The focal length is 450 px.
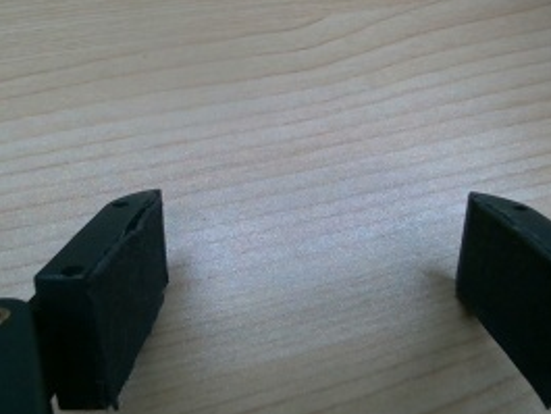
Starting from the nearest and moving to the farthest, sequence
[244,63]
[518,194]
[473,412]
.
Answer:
1. [473,412]
2. [518,194]
3. [244,63]

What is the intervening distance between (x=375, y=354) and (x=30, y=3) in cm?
15.7

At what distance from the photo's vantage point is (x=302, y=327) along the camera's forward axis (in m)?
0.10

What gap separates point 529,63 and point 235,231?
0.11 m

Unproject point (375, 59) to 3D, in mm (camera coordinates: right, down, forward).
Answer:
(32, -47, 142)

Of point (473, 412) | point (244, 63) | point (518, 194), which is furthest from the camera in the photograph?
point (244, 63)

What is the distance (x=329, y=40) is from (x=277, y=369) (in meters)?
0.10

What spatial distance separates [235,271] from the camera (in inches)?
4.29

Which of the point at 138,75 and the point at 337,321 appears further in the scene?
the point at 138,75

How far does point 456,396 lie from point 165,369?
62mm

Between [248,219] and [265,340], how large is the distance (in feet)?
0.10

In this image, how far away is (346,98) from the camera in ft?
0.44

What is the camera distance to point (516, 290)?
0.234ft

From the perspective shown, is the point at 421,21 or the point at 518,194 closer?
the point at 518,194

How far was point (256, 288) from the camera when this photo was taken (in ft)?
0.35

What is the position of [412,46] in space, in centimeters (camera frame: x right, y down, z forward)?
(4.5, -5.2, 14.5)

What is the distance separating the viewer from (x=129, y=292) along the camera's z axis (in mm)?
72

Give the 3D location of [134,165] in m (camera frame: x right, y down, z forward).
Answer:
(-0.038, -0.011, 0.122)

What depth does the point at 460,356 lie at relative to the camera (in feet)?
0.33

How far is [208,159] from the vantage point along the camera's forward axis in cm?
12.4

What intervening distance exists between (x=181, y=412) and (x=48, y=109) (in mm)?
93

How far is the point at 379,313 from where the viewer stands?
0.10m

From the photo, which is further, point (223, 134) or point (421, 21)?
point (421, 21)
